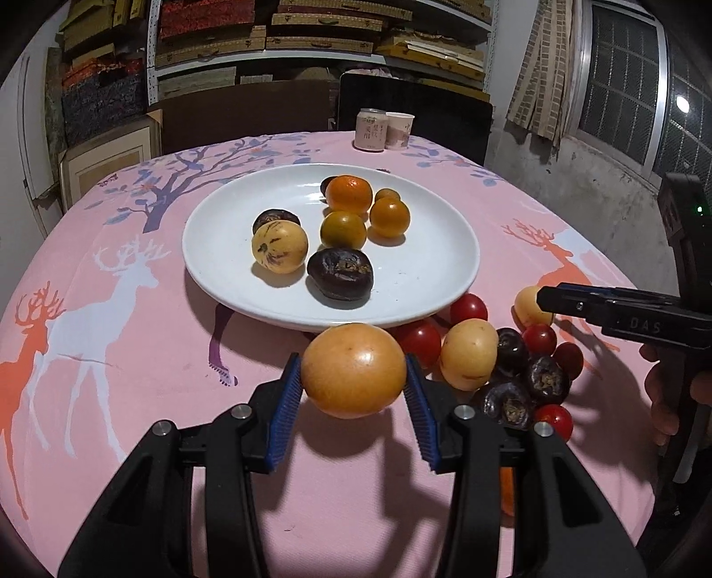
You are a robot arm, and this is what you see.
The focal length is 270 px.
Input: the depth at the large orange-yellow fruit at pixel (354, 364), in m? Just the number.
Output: 0.101
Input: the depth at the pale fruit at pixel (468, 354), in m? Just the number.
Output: 0.135
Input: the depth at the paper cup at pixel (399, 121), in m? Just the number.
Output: 0.493
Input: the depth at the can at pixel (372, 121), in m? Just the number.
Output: 0.468
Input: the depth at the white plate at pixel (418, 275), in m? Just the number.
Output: 0.219
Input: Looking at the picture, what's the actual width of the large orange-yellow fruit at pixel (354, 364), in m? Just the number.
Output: 0.043
